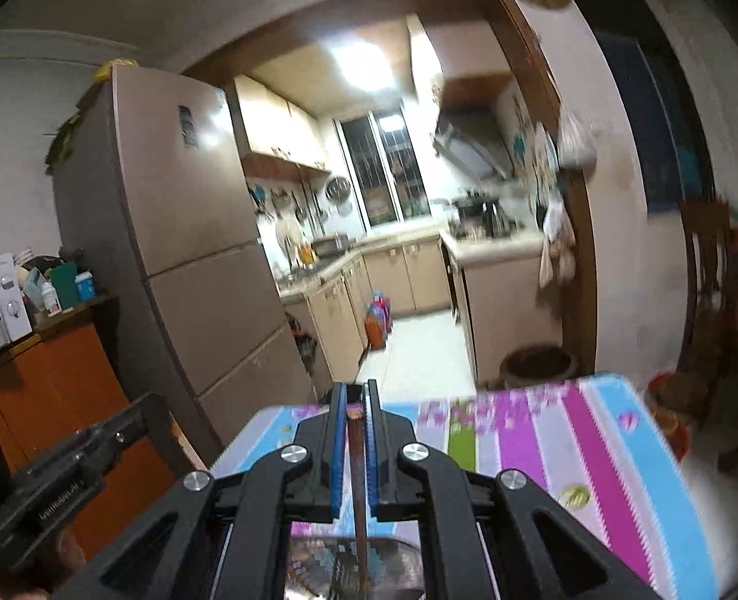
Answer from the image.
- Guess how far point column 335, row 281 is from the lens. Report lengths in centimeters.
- Looks like 217.7 centimeters.
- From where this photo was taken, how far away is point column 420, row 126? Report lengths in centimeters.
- About 303.8 centimeters from the camera.
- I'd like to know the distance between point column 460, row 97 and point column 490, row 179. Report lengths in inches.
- About 33.7 inches apart.
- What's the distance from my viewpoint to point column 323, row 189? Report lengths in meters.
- It's about 3.331 meters away.
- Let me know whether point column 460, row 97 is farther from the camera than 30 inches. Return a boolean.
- True
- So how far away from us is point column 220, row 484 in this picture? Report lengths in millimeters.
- Its depth is about 65 millimeters.
